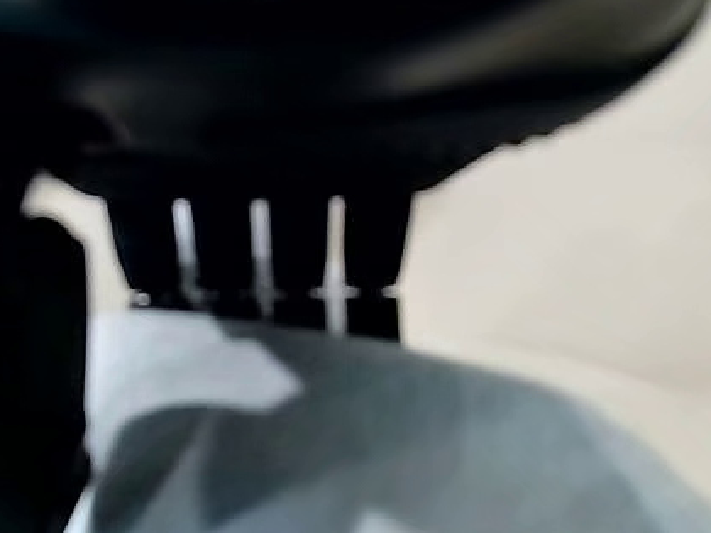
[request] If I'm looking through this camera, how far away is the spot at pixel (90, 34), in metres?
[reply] roughly 0.044 metres
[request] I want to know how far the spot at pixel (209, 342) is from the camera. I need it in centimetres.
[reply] roughly 11.0 centimetres
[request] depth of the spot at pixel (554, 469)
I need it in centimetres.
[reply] roughly 9.1 centimetres
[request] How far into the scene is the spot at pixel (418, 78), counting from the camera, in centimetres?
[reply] roughly 5.5 centimetres
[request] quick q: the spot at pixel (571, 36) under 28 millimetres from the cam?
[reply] no
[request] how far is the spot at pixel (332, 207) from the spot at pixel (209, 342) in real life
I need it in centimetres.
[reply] roughly 4.1 centimetres
